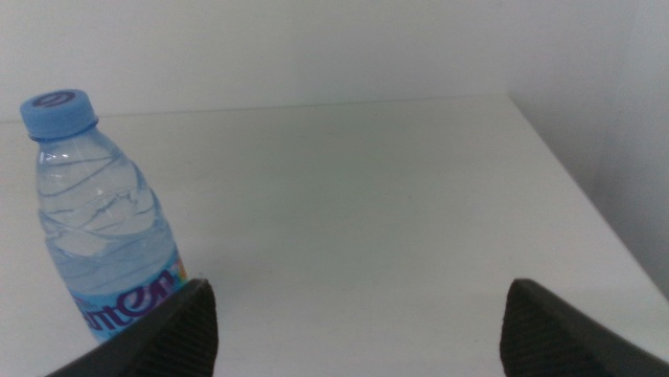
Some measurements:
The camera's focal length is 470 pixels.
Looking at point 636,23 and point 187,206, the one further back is point 636,23.
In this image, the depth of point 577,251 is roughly 35.8 centimeters.
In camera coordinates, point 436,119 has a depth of 57.0 centimeters.
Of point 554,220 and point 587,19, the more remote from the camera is point 587,19.
